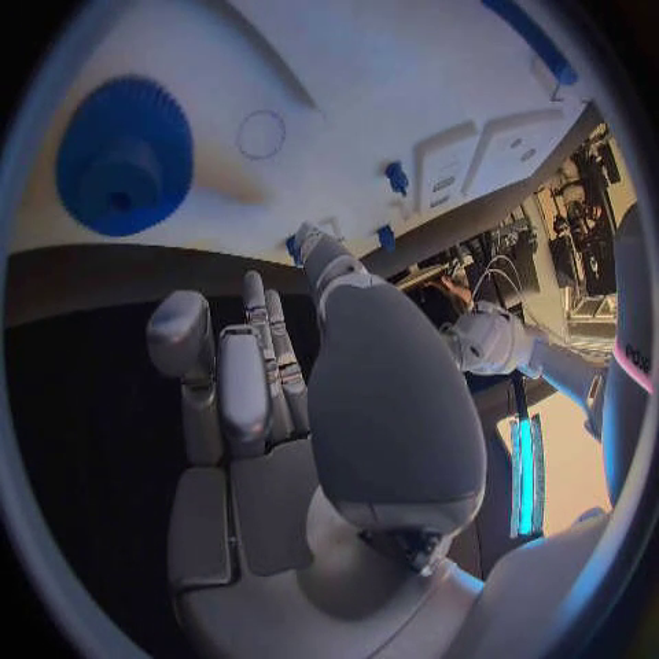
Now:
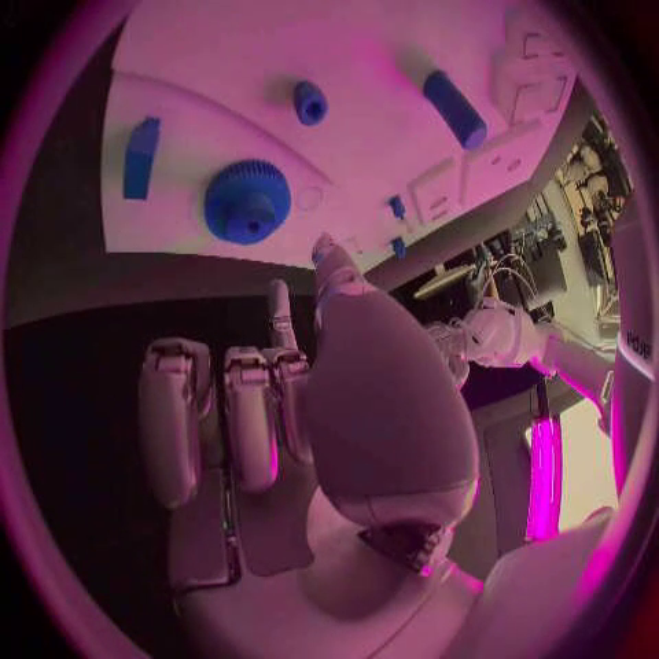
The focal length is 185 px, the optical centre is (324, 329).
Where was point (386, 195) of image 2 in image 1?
[386, 158]
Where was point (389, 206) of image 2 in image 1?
[386, 176]
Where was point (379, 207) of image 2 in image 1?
[375, 175]
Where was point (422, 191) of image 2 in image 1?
[430, 161]
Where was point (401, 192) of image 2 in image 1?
[404, 158]
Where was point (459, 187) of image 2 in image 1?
[469, 168]
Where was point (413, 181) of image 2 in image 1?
[423, 144]
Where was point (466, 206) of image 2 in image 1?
[468, 195]
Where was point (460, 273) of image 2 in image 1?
[433, 273]
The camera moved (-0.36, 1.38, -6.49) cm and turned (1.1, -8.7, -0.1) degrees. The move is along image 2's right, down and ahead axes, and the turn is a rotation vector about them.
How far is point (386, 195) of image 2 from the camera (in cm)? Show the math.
In image 1: (386, 158)
Lens distortion: too large to triangulate
Depth by eye ≈ 16.7 cm
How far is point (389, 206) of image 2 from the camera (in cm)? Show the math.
In image 1: (386, 176)
Lens distortion: too large to triangulate
Depth by eye ≈ 18.8 cm
